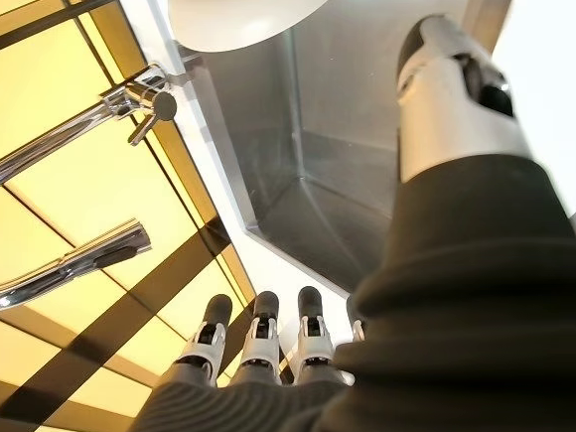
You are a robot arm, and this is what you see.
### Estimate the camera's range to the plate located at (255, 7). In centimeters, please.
22.2 cm

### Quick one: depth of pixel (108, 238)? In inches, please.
12.1 in

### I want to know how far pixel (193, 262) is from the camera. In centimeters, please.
77.9 cm

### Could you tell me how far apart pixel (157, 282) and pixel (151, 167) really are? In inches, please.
12.2 in

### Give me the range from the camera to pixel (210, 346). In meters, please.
0.103 m

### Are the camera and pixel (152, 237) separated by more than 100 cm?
no

